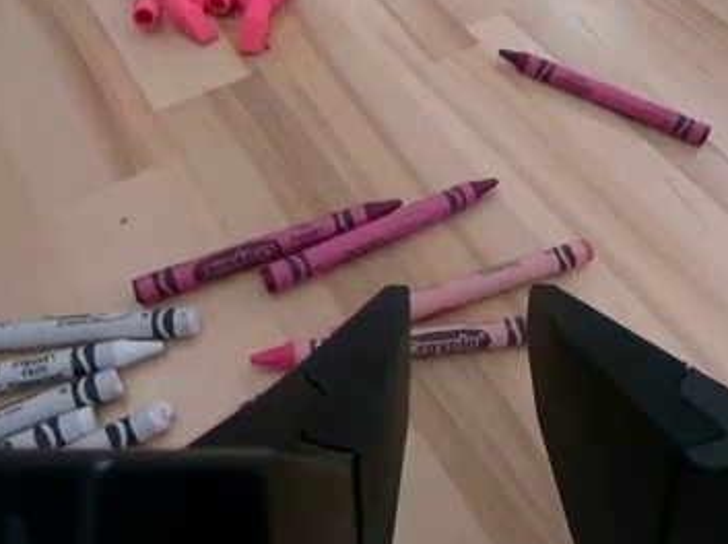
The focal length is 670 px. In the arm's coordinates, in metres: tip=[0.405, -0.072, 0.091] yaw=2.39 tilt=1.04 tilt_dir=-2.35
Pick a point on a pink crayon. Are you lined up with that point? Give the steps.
Pink crayon: at (660, 118)
Going straight down, the gripper lands at: (436, 479)
Gap right in the image ≈ 0.092 m
Gap up in the image ≈ 0.140 m
Image right, in the arm's axes = (cos(yaw), sin(yaw)) = (cos(2.39), sin(2.39)) = (-0.731, 0.683)
Image up, in the arm's axes = (-sin(yaw), cos(yaw)) = (-0.683, -0.731)
Move = gap right × image right + gap up × image up = 0.092 × (-0.731, 0.683) + 0.140 × (-0.683, -0.731) = (-0.163, -0.040) m
Goal = tip + move = (0.405, -0.072) + (-0.163, -0.040) = (0.242, -0.112) m
Distance to move = √((-0.163)² + (-0.040)²) = 0.168 m
Lined up (within 0.02 m)? 0.168 ≥ 0.02, so no
